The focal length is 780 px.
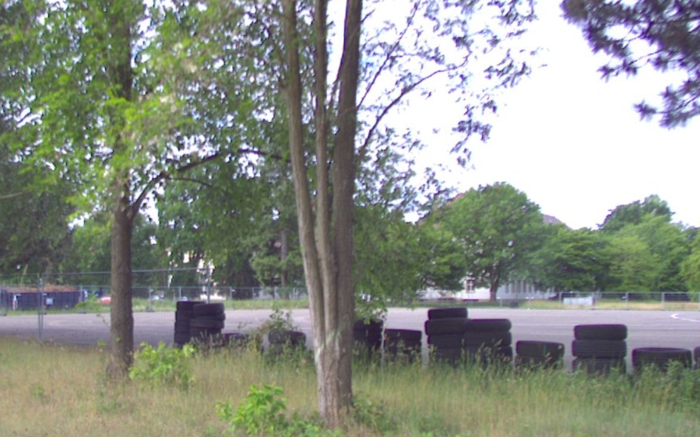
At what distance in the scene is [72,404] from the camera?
8077 mm

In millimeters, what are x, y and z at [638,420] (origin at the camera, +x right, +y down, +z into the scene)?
(2516, 1777, 7513)

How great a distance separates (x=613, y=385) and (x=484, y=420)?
7.50 feet

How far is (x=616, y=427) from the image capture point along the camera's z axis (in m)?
7.12

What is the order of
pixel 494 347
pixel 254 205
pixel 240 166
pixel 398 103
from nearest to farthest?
pixel 398 103, pixel 240 166, pixel 254 205, pixel 494 347

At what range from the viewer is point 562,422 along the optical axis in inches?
288

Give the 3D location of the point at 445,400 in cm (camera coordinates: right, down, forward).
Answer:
(100, 191, 863)

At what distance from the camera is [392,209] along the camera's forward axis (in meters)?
8.01

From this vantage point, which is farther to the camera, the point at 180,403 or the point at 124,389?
the point at 124,389

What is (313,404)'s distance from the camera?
7430mm

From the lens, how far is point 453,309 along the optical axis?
11967 millimetres

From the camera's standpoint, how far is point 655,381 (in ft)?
33.2

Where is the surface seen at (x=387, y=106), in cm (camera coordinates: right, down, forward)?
(31, -101, 755)

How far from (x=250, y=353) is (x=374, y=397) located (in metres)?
3.87

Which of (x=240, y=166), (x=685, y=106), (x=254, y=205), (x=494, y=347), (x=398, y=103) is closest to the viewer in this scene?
(x=398, y=103)

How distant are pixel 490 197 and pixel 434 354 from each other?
4172 millimetres

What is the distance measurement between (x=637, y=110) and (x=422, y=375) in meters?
3.75

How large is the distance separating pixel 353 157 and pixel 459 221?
1.14 metres

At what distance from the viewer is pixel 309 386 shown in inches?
371

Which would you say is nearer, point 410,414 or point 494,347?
point 410,414

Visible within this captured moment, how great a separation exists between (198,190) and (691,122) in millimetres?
5178

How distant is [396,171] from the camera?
25.5 ft

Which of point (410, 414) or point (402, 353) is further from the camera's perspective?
point (402, 353)
